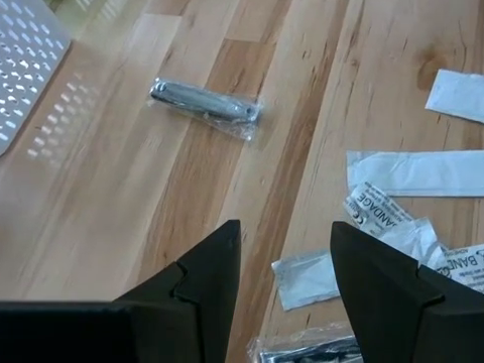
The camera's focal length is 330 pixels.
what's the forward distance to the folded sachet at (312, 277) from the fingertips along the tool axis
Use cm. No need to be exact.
6 cm
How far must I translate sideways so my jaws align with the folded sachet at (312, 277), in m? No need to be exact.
right by 0.02 m
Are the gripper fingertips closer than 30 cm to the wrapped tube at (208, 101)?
yes
